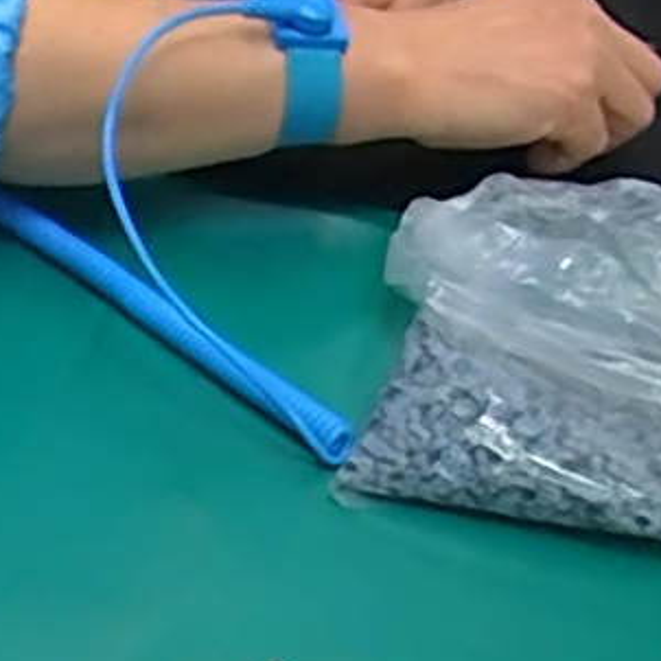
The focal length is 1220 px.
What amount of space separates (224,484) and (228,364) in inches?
1.81

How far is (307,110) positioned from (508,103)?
7.4cm

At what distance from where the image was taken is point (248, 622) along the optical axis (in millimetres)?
325

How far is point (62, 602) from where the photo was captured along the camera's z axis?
0.328 m

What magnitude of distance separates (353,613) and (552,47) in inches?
9.24

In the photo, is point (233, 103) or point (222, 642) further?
point (233, 103)

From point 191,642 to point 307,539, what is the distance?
0.170ft

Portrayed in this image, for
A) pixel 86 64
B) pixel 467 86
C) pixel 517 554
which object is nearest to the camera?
pixel 517 554

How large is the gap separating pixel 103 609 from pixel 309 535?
65 millimetres

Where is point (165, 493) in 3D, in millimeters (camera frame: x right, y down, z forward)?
(-49, 49, 361)

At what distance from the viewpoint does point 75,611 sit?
0.327 meters

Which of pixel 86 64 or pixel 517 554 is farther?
pixel 86 64

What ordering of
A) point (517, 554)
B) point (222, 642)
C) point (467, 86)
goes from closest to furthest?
point (222, 642), point (517, 554), point (467, 86)

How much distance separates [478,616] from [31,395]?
0.157 m

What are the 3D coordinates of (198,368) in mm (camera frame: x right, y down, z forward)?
(-44, 13, 402)

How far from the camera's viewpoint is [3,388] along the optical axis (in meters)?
0.390

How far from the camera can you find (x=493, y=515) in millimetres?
368

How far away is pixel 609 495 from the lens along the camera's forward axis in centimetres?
35.8

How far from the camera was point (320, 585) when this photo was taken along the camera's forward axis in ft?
1.123

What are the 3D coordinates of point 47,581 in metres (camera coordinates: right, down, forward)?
(-0.079, 0.070, 0.334)

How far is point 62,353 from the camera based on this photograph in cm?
40.5

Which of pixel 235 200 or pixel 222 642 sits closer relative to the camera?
pixel 222 642

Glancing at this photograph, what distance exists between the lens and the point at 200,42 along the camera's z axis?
419 mm
